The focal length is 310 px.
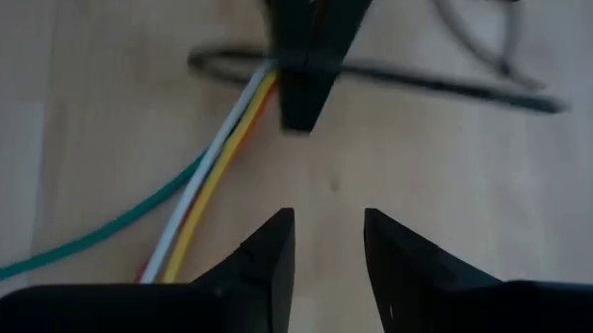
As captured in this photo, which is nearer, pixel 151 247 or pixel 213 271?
pixel 213 271

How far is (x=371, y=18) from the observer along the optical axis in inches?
8.25

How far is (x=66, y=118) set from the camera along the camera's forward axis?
15.1cm

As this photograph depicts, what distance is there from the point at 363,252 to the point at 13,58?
0.209m

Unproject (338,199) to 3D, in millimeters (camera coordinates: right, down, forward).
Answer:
(26, 21, 195)

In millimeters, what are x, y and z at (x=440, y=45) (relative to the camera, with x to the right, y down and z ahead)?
(103, -87, 224)

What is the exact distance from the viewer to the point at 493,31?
0.241 metres

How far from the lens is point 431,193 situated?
8.44 inches

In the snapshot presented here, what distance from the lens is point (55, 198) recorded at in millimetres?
154

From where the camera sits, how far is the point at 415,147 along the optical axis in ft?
0.720

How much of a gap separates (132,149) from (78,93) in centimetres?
3.6

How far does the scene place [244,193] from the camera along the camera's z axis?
18.0 cm

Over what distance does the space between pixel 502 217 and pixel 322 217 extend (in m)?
0.139

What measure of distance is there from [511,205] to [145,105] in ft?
0.841

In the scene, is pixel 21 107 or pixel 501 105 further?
pixel 501 105

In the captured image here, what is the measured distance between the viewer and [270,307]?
63 mm

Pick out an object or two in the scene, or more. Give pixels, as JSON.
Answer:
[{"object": "cables", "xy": [213, 177]}]

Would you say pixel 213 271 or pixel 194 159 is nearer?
pixel 213 271
